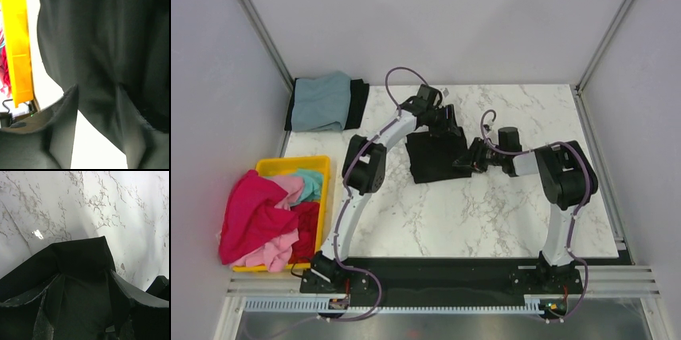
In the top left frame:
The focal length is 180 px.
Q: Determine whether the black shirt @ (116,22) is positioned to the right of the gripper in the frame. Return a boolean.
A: True
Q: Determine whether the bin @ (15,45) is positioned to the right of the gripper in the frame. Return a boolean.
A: False
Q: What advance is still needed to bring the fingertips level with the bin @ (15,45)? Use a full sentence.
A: Depth-wise, along the approach, the bin @ (15,45) lies in front of the fingers by 295 millimetres.
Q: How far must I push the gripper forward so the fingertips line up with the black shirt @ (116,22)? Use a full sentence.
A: Ignoring sideways offset, the black shirt @ (116,22) is ahead of the fingertips along the approach axis by 29 millimetres.
